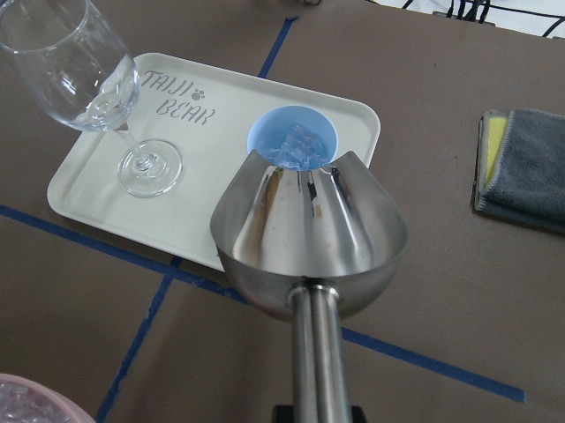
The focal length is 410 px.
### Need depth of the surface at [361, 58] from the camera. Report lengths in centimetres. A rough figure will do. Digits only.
48

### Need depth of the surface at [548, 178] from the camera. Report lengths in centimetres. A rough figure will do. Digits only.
39

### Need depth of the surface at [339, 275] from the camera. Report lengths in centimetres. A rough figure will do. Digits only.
14

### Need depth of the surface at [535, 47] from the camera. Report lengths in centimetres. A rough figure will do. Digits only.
47

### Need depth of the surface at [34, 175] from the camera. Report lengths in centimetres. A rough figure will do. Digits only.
45

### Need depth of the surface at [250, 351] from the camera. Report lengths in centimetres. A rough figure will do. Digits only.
36

